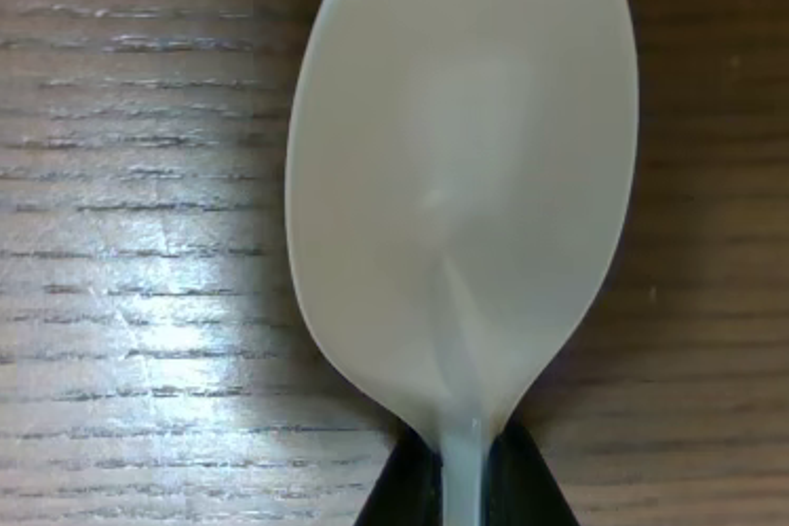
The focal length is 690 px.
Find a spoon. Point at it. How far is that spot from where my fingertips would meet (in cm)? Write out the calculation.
Where the fingertips would meet: at (447, 480), depth ≈ 9.5 cm
Spoon: at (467, 106), depth ≈ 7.6 cm
Ahead = object depth − fingertip depth = 7.6 − 9.5 = -1.9 cm
Right of the fingertips ≈ 0.2 cm
Down from the fingertips ≈ -4.8 cm
Distance = √(ahead² + right² + down²) = √((-1.9)² + 0.2² + (-4.8)²) = 5.2 cm
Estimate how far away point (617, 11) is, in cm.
7.4
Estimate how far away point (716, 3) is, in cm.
7.6
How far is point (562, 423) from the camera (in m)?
0.10
